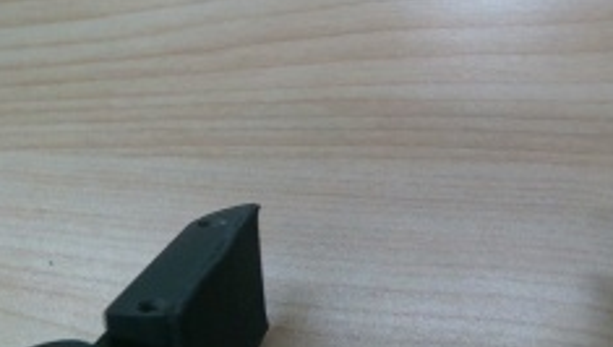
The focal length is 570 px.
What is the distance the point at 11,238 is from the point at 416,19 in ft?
0.355

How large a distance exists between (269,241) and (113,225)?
0.035 meters

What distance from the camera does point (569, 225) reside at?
0.110 metres

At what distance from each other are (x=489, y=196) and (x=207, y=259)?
0.065 m

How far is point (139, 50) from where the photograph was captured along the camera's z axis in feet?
0.523

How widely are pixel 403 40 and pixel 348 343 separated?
79mm

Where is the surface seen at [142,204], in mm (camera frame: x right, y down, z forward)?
(-35, 7, 132)

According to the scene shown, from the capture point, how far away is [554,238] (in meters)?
0.109

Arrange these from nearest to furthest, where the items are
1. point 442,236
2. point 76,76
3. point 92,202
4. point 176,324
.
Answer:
point 176,324 → point 442,236 → point 92,202 → point 76,76

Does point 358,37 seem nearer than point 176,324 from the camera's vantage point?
No

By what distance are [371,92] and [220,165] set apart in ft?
0.130

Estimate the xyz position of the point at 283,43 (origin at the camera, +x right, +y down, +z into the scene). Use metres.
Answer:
(-0.005, -0.034, 0.152)

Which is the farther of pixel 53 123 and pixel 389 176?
pixel 53 123

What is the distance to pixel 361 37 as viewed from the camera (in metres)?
0.149

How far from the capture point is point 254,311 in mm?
91

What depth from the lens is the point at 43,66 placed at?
162 mm

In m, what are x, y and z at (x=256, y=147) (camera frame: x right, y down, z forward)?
(-0.011, -0.006, 0.135)

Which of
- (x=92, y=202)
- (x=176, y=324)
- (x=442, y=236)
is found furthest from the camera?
(x=92, y=202)

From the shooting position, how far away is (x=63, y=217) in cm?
13.4

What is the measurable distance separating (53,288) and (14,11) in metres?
0.091

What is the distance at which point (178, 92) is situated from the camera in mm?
149

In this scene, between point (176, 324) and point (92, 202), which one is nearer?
point (176, 324)

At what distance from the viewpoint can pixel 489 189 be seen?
0.118 m
